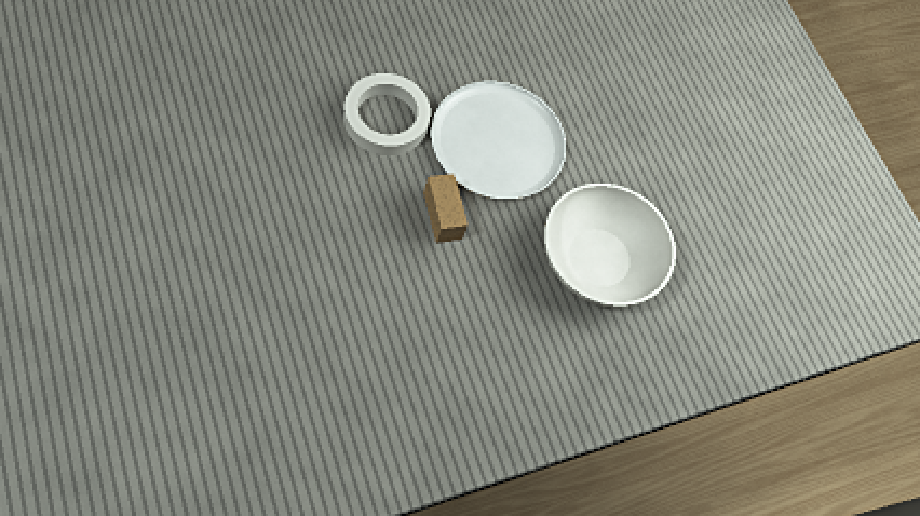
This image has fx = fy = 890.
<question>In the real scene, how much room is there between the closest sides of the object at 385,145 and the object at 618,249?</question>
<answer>approximately 187 mm</answer>
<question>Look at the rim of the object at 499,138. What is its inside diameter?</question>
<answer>approximately 172 mm</answer>
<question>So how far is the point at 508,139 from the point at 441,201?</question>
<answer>approximately 157 mm</answer>
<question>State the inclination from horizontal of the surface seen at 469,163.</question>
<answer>approximately 0 deg</answer>
